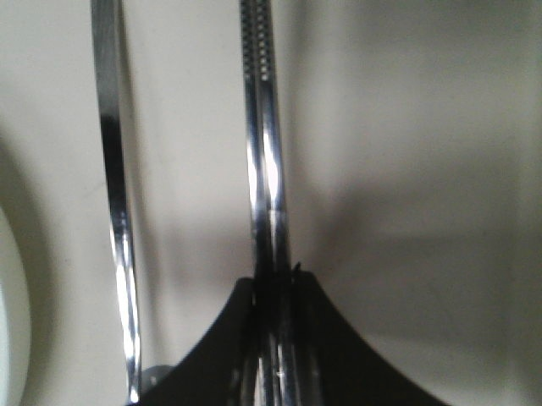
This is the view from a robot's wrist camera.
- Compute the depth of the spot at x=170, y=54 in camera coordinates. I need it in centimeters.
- 13.6 cm
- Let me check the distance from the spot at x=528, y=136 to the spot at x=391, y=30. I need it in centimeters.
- 4.9 cm
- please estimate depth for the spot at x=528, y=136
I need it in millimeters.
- 117 mm
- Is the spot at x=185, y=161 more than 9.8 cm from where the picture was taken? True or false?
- true
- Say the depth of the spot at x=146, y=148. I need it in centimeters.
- 14.1 cm
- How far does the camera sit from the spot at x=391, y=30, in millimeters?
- 122 mm
